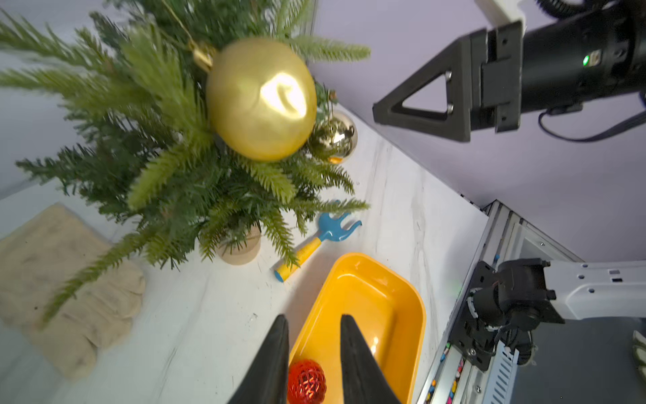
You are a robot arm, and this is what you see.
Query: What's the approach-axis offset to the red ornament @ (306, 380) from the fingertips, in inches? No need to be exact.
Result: 4 in
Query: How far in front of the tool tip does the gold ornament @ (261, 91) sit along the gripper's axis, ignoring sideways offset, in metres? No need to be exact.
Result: 0.05 m
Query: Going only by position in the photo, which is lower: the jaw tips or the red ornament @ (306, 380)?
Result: the red ornament @ (306, 380)
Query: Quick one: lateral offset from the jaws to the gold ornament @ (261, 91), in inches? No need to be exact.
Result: left 1 in
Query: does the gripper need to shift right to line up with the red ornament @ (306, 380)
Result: no
